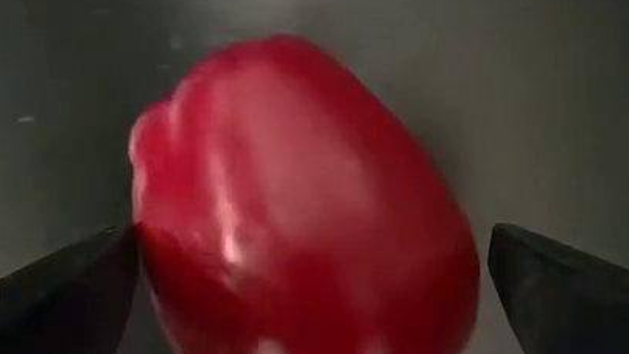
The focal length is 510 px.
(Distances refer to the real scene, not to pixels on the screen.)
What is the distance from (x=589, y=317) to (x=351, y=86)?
0.192ft

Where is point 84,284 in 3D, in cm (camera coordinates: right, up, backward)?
(-3.7, -1.7, -7.9)

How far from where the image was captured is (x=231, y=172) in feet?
0.312

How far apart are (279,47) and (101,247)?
5.3 centimetres

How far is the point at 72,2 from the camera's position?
130mm

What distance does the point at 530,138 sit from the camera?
14.7 centimetres

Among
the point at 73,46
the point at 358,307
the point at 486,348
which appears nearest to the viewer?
the point at 358,307

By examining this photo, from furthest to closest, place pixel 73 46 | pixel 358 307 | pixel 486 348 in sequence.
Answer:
pixel 486 348 → pixel 73 46 → pixel 358 307

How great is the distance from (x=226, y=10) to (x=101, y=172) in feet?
0.188

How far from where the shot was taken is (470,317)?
10.9 cm

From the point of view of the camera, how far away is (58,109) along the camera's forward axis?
135mm

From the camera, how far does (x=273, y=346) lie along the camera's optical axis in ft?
0.306

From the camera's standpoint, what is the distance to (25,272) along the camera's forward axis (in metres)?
0.077

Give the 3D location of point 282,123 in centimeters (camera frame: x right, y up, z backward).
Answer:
(-0.6, 1.0, -9.7)

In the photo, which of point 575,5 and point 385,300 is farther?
point 575,5

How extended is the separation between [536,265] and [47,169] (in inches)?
4.92

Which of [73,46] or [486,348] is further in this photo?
[486,348]

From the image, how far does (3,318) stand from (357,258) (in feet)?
0.188

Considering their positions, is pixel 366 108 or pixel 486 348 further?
pixel 486 348

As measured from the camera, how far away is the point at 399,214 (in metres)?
0.098

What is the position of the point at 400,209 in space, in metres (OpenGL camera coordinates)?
(0.016, -0.006, -0.098)

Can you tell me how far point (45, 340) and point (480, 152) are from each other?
11.9cm

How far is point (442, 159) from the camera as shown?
0.479ft
